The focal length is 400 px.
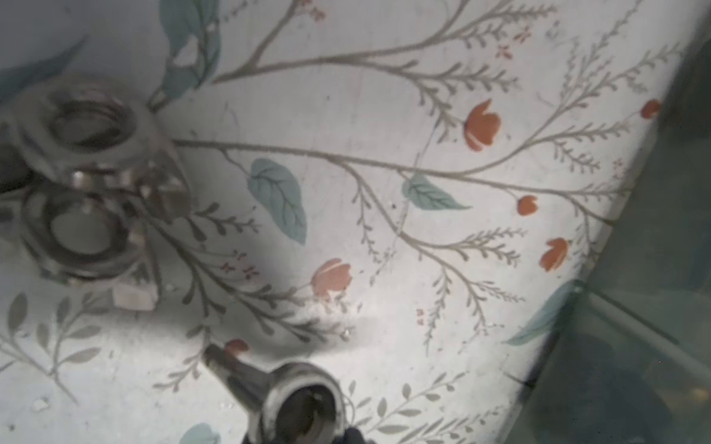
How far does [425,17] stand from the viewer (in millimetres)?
90

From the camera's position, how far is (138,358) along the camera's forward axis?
0.306 feet

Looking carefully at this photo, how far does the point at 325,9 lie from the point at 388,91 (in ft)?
0.072

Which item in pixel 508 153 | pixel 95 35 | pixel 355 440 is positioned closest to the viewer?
pixel 95 35

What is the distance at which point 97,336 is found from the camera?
0.284 feet

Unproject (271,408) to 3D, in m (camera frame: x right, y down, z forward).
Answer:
(-0.018, 0.036, 0.082)

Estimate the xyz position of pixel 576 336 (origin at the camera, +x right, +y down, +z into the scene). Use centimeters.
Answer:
(7.4, 3.7, 15.0)

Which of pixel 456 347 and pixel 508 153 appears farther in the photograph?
pixel 456 347

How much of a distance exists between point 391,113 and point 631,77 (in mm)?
72

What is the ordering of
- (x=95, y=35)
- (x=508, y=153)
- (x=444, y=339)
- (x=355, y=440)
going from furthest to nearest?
(x=444, y=339), (x=508, y=153), (x=355, y=440), (x=95, y=35)

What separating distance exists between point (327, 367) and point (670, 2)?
5.11 inches

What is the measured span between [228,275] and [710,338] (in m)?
0.124

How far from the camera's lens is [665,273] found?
0.128 metres

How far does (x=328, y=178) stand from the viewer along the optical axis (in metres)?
0.096

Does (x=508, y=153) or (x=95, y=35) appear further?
(x=508, y=153)

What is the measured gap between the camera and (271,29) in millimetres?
78

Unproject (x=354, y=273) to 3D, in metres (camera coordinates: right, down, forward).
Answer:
(-0.001, 0.013, 0.111)

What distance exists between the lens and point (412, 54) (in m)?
0.092

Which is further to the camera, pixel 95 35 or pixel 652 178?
pixel 652 178

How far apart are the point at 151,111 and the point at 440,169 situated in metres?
0.071

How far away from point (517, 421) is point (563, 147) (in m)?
0.103

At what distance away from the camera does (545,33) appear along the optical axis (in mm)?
105

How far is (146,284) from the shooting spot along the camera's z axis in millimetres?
82
